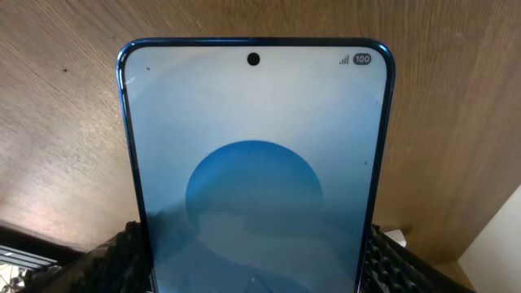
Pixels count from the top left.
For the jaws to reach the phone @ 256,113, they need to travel 0.0 centimeters left, 4.8 centimeters up and 0.1 centimeters forward.
